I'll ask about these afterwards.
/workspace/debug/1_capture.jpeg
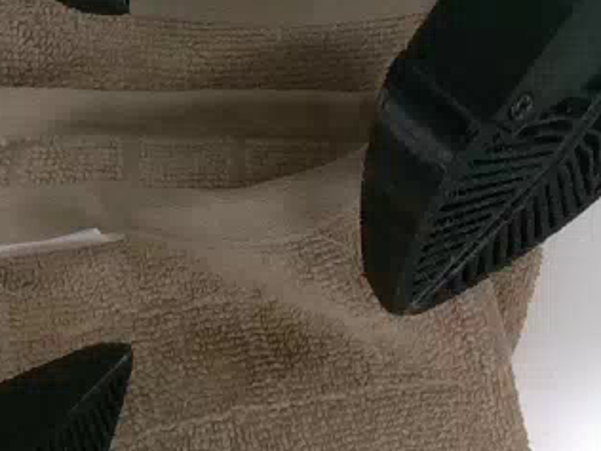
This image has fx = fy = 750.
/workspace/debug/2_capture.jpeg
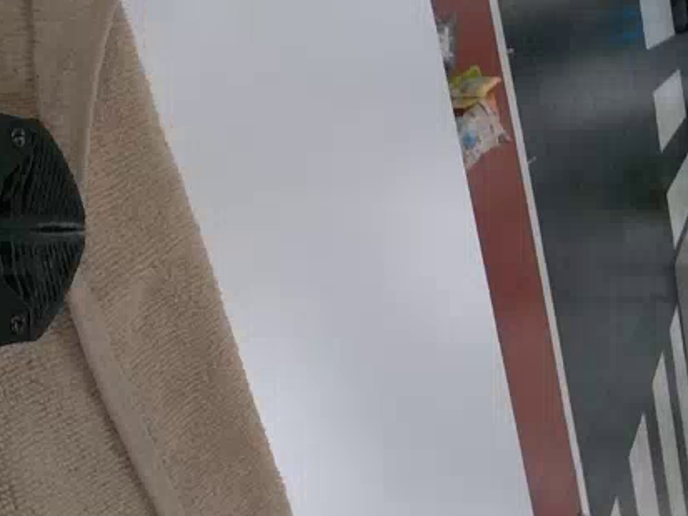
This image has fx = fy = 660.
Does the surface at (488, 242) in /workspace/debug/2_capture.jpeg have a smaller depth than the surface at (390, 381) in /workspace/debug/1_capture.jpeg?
nope

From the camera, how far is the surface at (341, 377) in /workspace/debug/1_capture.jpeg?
0.245 m

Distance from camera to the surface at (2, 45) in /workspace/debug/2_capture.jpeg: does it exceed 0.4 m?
nope

